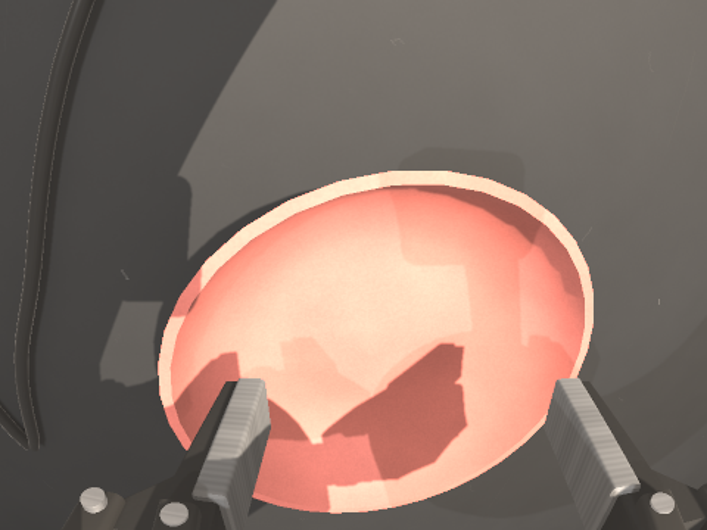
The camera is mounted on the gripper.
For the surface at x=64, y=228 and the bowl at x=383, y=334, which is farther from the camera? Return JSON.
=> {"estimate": "bowl at x=383, y=334"}
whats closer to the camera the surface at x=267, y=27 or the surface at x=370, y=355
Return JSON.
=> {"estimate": "surface at x=267, y=27"}
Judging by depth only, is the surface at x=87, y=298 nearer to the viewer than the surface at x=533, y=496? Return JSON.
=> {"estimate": true}
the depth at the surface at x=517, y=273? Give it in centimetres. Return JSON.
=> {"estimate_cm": 13.0}
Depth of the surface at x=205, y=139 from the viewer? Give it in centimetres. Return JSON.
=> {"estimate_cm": 10.8}
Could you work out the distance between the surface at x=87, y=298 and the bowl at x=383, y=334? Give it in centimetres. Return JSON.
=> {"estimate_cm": 9.0}
